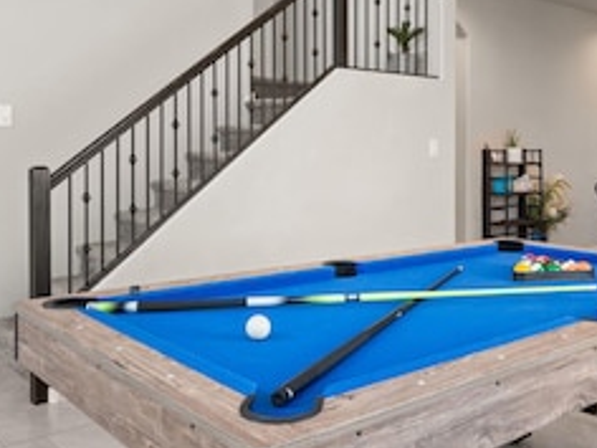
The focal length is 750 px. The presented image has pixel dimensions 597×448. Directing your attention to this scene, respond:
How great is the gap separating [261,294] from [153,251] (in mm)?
2245

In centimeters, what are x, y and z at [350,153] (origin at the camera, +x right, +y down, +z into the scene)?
(38, -51, 518)

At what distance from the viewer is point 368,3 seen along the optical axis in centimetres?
598

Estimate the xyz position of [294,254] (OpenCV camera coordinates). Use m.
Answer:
(0.00, 0.18, 4.98)

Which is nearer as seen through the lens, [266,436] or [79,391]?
[266,436]

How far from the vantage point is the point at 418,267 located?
2766 millimetres

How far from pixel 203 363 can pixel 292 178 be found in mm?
3406

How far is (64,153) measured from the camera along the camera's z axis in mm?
5042

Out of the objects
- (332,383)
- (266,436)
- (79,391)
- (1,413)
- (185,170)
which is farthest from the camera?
(185,170)

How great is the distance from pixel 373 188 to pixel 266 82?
1.22 m

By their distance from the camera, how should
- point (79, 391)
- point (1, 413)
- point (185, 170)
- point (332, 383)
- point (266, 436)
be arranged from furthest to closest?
point (185, 170), point (1, 413), point (79, 391), point (332, 383), point (266, 436)

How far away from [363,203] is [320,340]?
3.58 metres

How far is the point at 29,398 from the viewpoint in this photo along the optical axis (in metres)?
3.96

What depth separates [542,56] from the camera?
776cm

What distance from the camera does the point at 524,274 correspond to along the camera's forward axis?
245 cm

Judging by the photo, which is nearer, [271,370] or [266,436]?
[266,436]

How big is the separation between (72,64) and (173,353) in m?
3.81

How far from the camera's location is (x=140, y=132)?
17.5 ft

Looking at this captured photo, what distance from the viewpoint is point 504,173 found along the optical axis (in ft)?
23.9

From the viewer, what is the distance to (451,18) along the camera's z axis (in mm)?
5716

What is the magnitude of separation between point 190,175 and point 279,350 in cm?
333

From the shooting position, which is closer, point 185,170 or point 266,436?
point 266,436

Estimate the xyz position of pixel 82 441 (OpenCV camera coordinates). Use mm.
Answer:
(-885, 892, 3367)
